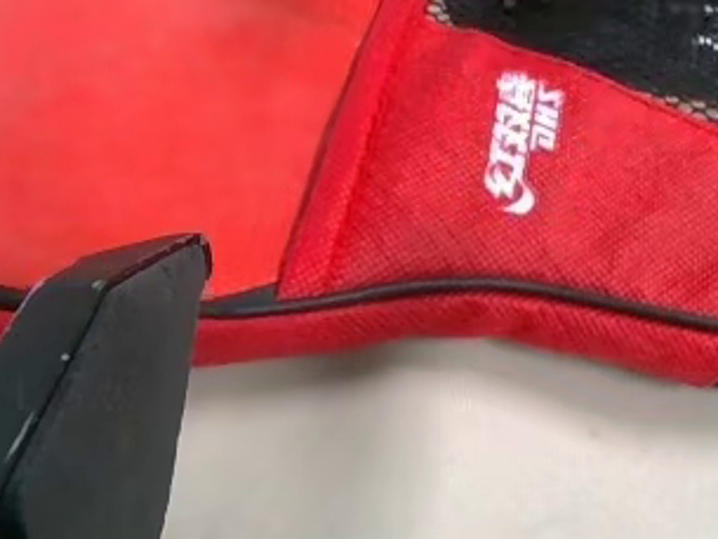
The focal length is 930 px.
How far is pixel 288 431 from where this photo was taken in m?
0.191

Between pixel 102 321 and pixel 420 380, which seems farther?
pixel 420 380

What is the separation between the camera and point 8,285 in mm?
180

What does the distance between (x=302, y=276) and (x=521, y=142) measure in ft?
0.181

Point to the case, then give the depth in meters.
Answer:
(109, 67), 0.213 meters

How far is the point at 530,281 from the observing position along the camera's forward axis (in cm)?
18.5

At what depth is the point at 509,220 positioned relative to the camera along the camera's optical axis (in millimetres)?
189

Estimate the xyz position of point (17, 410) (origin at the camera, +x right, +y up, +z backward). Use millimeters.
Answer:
(-23, -10, -66)

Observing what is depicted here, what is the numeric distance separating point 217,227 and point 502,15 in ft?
0.298

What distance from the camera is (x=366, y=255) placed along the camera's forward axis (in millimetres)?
185

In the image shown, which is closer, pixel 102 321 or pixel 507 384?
pixel 102 321

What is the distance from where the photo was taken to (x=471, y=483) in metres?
0.189

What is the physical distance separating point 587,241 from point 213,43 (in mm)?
99

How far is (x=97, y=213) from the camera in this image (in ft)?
0.629

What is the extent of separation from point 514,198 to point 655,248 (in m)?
0.033

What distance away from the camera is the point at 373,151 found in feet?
0.648

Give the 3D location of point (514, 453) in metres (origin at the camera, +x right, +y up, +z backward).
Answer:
(0.032, -0.038, -0.193)
